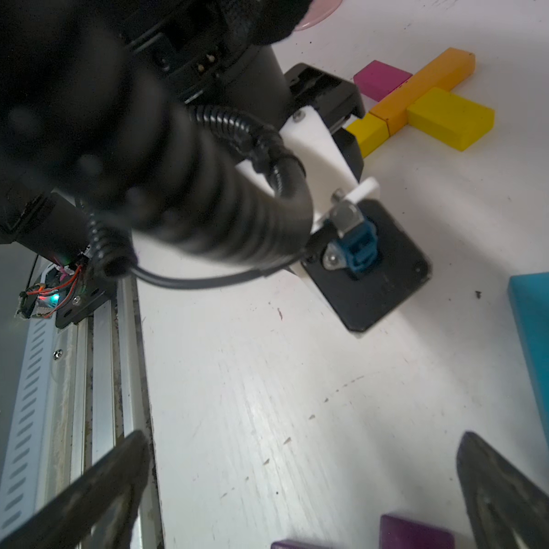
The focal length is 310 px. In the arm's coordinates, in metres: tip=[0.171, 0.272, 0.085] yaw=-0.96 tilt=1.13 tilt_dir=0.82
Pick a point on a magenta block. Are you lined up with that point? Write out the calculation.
Magenta block: at (395, 530)
Where the gripper would land if it went straight down: (358, 472)
Gap right in the image ≈ 0.016 m
Gap up in the image ≈ -0.021 m
Image right, in the arm's axes = (cos(yaw), sin(yaw)) = (cos(-0.96), sin(-0.96)) = (0.574, -0.819)
Image up, in the arm's axes = (-sin(yaw), cos(yaw)) = (0.819, 0.574)
Move = gap right × image right + gap up × image up = 0.016 × (0.574, -0.819) + (-0.021) × (0.819, 0.574) = (-0.008, -0.025) m
Goal = tip + move = (0.171, 0.272) + (-0.008, -0.025) = (0.163, 0.247) m
Length of the move = √((-0.008)² + (-0.025)²) = 0.026 m
Lined up (within 0.02 m)? 0.026 ≥ 0.02, so no
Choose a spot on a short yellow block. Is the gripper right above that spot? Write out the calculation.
Short yellow block: at (453, 119)
Where the gripper would land if it went straight down: (358, 472)
Gap right in the image ≈ 0.099 m
Gap up in the image ≈ 0.210 m
Image right, in the arm's axes = (cos(yaw), sin(yaw)) = (cos(-0.96), sin(-0.96)) = (0.574, -0.819)
Image up, in the arm's axes = (-sin(yaw), cos(yaw)) = (0.819, 0.574)
Move = gap right × image right + gap up × image up = 0.099 × (0.574, -0.819) + 0.210 × (0.819, 0.574) = (0.229, 0.039) m
Goal = tip + move = (0.171, 0.272) + (0.229, 0.039) = (0.400, 0.311) m
Length of the move = √(0.229² + 0.039²) = 0.232 m
Lined up (within 0.02 m)? 0.232 ≥ 0.02, so no
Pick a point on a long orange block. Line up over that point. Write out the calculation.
Long orange block: at (447, 71)
Where the gripper would land if it went straight down: (358, 472)
Gap right in the image ≈ 0.110 m
Gap up in the image ≈ 0.269 m
Image right, in the arm's axes = (cos(yaw), sin(yaw)) = (cos(-0.96), sin(-0.96)) = (0.574, -0.819)
Image up, in the arm's axes = (-sin(yaw), cos(yaw)) = (0.819, 0.574)
Move = gap right × image right + gap up × image up = 0.110 × (0.574, -0.819) + 0.269 × (0.819, 0.574) = (0.283, 0.064) m
Goal = tip + move = (0.171, 0.272) + (0.283, 0.064) = (0.454, 0.336) m
Length of the move = √(0.283² + 0.064²) = 0.290 m
Lined up before the move (within 0.02 m)? 0.290 ≥ 0.02, so no
